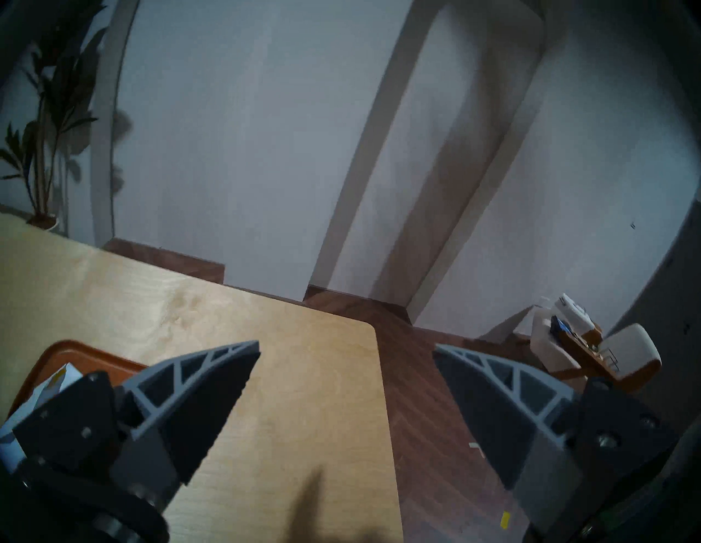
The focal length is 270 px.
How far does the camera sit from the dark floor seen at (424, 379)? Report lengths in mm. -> About 1491 millimeters from the camera.
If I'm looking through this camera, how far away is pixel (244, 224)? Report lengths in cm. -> Roughly 138.9 centimeters from the viewpoint.
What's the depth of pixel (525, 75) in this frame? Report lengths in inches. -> I'd say 47.9 inches.
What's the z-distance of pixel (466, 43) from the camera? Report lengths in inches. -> Estimated at 44.7 inches.
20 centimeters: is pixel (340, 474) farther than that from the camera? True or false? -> true
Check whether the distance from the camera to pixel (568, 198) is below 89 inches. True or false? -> true
